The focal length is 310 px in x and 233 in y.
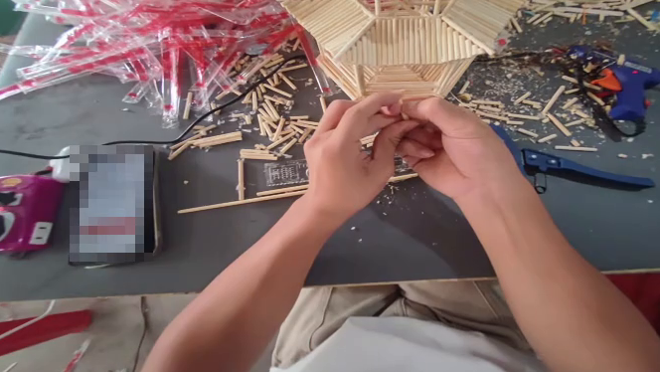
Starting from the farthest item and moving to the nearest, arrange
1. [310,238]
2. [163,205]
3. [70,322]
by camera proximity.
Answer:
[70,322]
[163,205]
[310,238]

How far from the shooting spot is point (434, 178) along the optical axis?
0.246m

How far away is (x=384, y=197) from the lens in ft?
1.071

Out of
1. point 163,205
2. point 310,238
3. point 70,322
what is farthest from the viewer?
point 70,322

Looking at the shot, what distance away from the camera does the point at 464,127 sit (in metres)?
0.206

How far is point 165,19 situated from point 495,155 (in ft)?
1.469

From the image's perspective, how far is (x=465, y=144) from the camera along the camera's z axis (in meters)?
0.210

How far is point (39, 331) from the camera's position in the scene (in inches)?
40.25

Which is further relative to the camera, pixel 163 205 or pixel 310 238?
pixel 163 205

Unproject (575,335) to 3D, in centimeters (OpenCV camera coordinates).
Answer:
(18.3, 14.7, 23.1)

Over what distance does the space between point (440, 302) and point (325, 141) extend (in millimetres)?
307

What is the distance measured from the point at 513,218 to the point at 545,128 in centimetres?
18.3

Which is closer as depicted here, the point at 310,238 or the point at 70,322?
the point at 310,238

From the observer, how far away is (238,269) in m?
0.273

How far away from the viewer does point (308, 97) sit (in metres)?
0.377

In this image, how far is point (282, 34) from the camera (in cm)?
40.6

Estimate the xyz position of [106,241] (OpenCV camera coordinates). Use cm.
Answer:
(-20.3, 6.6, 31.5)

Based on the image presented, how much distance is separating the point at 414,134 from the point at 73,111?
16.86 inches

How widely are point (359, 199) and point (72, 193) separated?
310 mm

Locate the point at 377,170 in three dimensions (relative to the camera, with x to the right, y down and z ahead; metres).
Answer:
(0.038, -0.017, 0.242)

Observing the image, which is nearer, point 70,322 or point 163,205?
point 163,205

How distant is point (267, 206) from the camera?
0.338 m

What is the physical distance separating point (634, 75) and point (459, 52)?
0.780ft
